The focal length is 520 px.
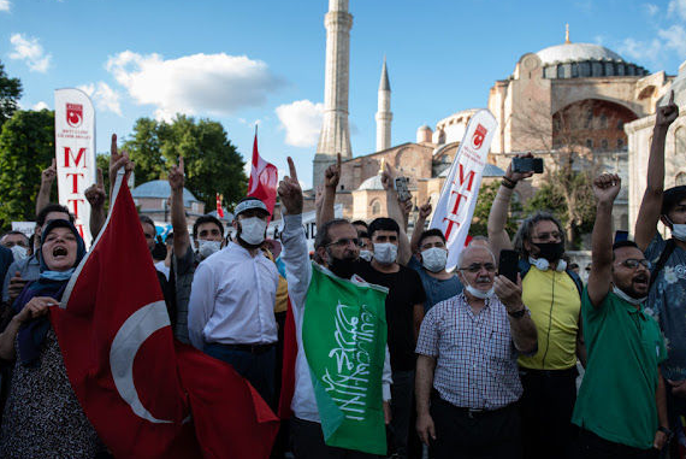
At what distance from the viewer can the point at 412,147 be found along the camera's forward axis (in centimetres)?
5544

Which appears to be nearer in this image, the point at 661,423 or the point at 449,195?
the point at 661,423

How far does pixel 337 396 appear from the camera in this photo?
9.51 ft

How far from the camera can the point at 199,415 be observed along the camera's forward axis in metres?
2.96

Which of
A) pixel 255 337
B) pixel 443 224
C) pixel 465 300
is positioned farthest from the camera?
pixel 443 224

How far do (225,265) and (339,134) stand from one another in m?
55.3

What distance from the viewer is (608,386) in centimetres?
288

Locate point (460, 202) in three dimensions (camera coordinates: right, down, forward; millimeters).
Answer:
(1456, -327, 6452)

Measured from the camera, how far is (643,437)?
279cm

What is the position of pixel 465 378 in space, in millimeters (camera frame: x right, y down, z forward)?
(720, 880, 3044)

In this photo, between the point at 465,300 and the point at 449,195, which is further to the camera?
the point at 449,195

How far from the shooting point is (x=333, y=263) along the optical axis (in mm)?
3309

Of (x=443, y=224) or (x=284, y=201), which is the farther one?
(x=443, y=224)

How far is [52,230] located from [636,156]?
31.6 metres

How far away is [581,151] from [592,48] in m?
23.5

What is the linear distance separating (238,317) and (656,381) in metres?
2.72

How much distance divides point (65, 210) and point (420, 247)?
323 centimetres

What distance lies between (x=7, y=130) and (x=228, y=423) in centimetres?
2931

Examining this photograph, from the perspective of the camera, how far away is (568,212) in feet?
113

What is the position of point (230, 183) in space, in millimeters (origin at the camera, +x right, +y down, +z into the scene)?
(-10048, -4076, 46723)

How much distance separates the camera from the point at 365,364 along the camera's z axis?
3.04 metres

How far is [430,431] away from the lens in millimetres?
3082

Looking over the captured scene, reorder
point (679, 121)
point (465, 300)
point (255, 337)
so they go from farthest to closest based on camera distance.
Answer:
1. point (679, 121)
2. point (255, 337)
3. point (465, 300)
